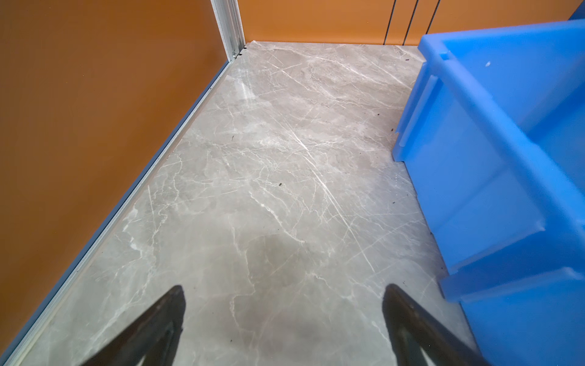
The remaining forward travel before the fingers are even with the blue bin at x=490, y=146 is 5.5 cm.
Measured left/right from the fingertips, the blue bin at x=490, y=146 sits 12.4 cm right.
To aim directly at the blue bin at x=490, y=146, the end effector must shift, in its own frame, up.
